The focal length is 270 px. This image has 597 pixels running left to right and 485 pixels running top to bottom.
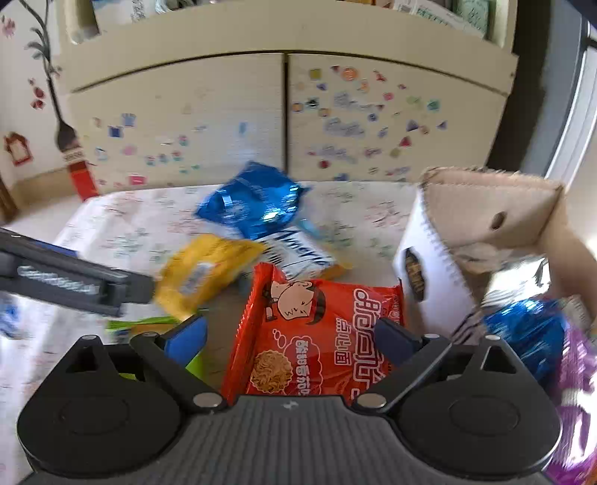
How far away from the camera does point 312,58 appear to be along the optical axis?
0.214m

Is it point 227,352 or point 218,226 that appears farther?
point 218,226

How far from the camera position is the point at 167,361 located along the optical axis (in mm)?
72

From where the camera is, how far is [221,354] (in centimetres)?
16.9

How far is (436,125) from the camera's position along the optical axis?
0.259m

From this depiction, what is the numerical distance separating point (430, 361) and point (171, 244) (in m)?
0.235

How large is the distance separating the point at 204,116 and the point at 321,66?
0.131 m

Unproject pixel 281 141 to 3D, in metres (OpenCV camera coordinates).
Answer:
(-0.009, -0.123, 0.282)

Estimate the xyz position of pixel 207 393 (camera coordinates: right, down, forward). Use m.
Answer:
(-0.020, 0.034, 0.059)

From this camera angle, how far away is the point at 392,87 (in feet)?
0.763

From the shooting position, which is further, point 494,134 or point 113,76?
point 494,134

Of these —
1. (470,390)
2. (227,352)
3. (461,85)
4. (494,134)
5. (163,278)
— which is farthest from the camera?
(494,134)

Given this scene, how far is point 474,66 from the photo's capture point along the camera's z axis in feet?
0.651

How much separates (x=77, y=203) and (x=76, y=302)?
1.004 metres

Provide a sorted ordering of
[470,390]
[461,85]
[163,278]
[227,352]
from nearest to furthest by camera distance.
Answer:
[470,390] → [227,352] → [163,278] → [461,85]

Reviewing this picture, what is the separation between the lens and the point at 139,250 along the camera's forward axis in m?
0.238

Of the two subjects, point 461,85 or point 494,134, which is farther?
point 494,134

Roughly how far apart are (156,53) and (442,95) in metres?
0.302

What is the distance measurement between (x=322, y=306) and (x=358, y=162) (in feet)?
0.733

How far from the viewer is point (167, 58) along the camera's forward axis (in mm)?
203

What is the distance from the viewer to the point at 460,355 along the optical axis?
0.073 meters

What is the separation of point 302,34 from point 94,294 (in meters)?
0.260

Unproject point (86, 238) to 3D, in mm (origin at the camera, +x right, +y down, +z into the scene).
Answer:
(-229, -19, 250)
